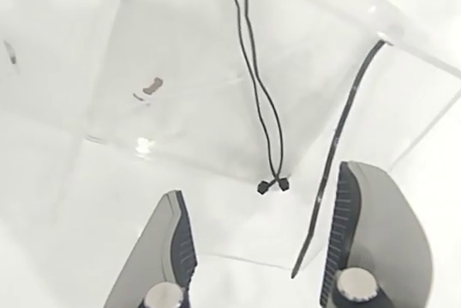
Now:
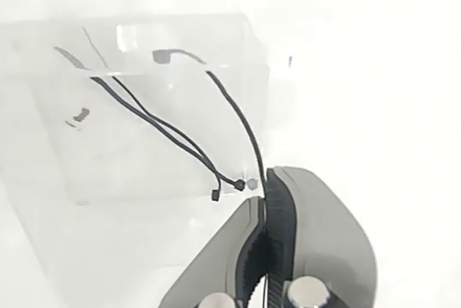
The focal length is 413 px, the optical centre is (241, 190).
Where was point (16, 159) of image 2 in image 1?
[66, 139]
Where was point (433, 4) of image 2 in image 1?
out of view
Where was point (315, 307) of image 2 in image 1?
moved
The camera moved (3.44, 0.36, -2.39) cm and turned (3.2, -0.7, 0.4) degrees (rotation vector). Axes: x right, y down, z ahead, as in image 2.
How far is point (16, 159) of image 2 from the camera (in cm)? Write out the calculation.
Match in image 1: (66, 139)
Lens distortion: too large to triangulate
Estimated depth ≈ 16.9 cm
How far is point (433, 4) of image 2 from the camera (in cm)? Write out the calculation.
Match in image 1: out of view, so can't triangulate
Estimated depth ≈ 14.7 cm
